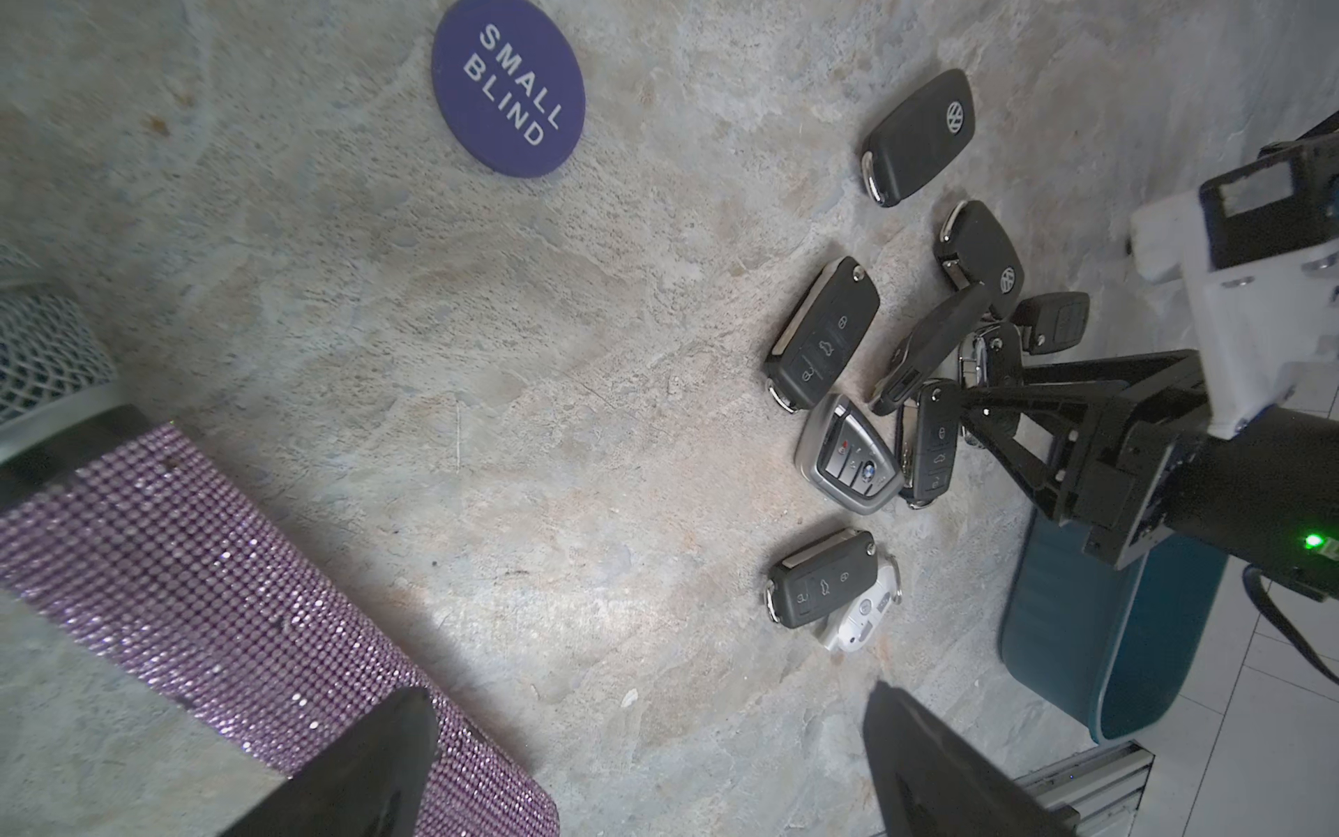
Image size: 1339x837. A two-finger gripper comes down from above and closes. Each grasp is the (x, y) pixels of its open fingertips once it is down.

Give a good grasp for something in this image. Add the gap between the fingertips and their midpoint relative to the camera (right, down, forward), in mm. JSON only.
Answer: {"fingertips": [[894, 277], [930, 385]], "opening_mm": 64, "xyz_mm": [135, -49, 242]}

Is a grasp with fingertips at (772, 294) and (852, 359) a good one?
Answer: Yes

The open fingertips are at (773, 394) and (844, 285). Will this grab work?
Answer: No

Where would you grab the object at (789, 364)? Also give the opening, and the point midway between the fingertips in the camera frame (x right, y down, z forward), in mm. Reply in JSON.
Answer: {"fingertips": [[770, 295], [845, 377]], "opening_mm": 60, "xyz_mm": [72, -42, 215]}

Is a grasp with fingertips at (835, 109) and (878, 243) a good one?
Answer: No

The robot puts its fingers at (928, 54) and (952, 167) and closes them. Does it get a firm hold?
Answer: Yes

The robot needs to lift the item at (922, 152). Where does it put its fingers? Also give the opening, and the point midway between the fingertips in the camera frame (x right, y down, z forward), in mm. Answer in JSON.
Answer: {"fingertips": [[887, 77], [922, 203]], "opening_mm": 56, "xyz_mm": [119, -128, 219]}

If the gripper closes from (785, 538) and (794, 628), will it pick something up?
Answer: Yes

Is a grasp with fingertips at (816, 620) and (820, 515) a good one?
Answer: Yes

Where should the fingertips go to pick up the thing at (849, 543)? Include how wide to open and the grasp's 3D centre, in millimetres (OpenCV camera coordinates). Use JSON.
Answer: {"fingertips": [[809, 502], [819, 634]], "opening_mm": 75, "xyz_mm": [84, 66, 245]}

